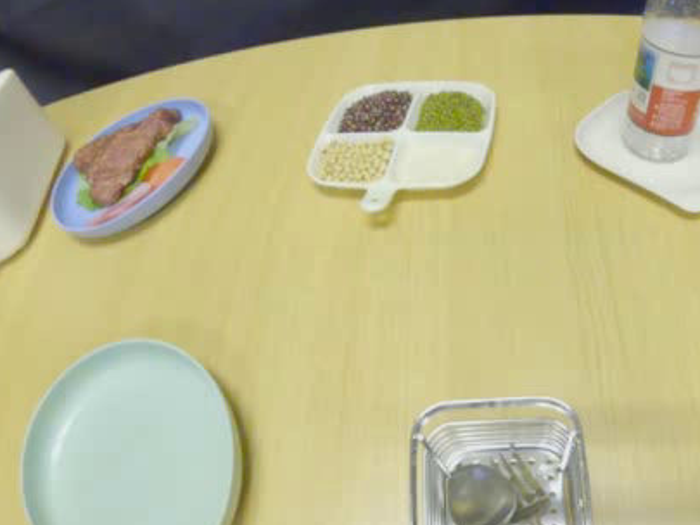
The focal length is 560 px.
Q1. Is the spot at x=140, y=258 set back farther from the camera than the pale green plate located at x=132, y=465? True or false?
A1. true

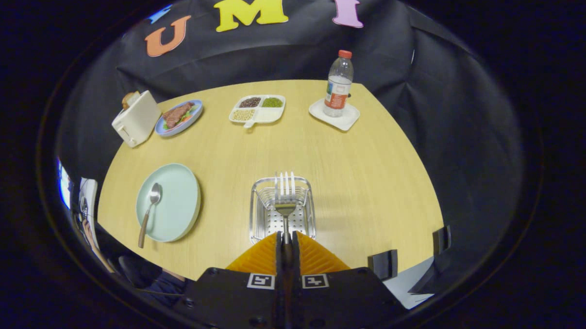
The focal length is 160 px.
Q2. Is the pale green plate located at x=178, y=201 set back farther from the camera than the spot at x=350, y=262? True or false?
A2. true

